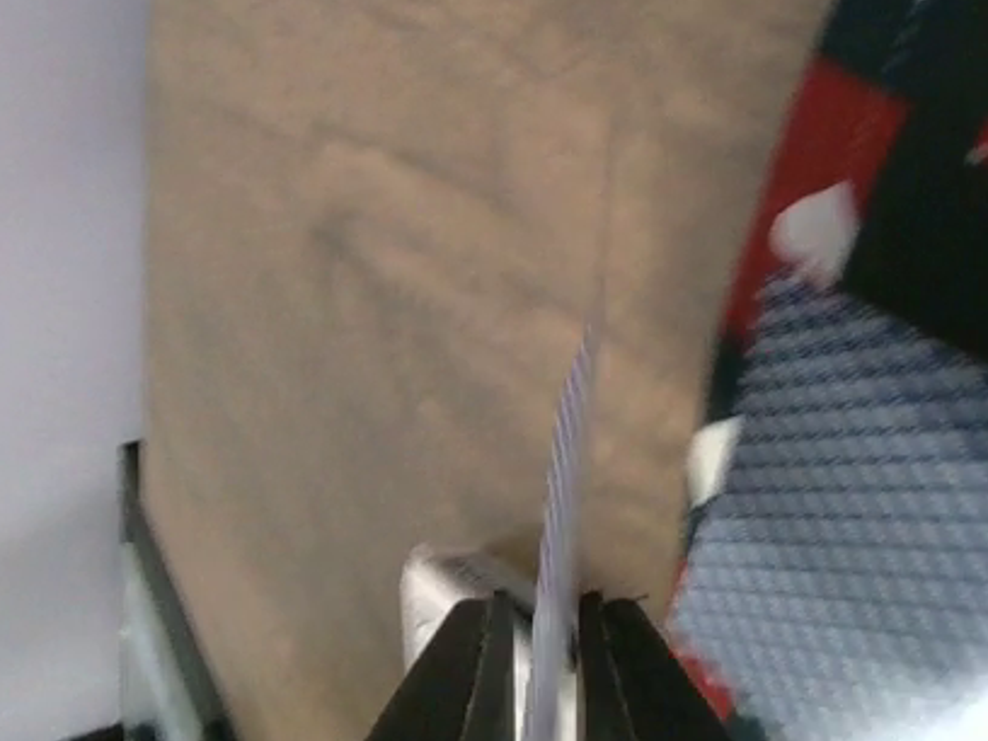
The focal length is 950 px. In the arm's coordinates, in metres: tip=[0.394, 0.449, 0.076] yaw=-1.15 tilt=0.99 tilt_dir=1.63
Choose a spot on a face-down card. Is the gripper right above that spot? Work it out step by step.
Face-down card: at (969, 555)
Where the gripper would land: (832, 550)
Offset right in the picture ≈ 0.018 m
Offset up in the picture ≈ 0.005 m
Picture right, in the arm's axes = (cos(yaw), sin(yaw)) = (cos(-1.15), sin(-1.15)) = (0.408, -0.913)
Picture up, in the arm's axes = (-sin(yaw), cos(yaw)) = (0.913, 0.408)
Move = offset right · picture right + offset up · picture up = 0.018 · (0.408, -0.913) + 0.005 · (0.913, 0.408) = (0.012, -0.014) m
Goal = tip + move = (0.394, 0.449) + (0.012, -0.014) = (0.406, 0.435) m
Distance to move = √(0.012² + (-0.014)²) = 0.018 m
Lined up (within 0.02 m)? 0.018 < 0.02, so yes
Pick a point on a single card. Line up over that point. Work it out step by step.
Single card: at (575, 458)
Where the gripper would land: (832, 550)
Offset right in the picture ≈ -0.068 m
Offset up in the picture ≈ -0.007 m (measured parallel to the ground, though from here the point appears above the landing spot)
Picture right, in the arm's axes = (cos(yaw), sin(yaw)) = (cos(-1.15), sin(-1.15)) = (0.408, -0.913)
Picture up, in the arm's axes = (-sin(yaw), cos(yaw)) = (0.913, 0.408)
Move = offset right · picture right + offset up · picture up = -0.068 · (0.408, -0.913) + (-0.007) · (0.913, 0.408) = (-0.034, 0.059) m
Goal = tip + move = (0.394, 0.449) + (-0.034, 0.059) = (0.360, 0.508) m
Distance to move = √((-0.034)² + 0.059²) = 0.068 m
Lined up already (within 0.02 m)? 0.068 ≥ 0.02, so no
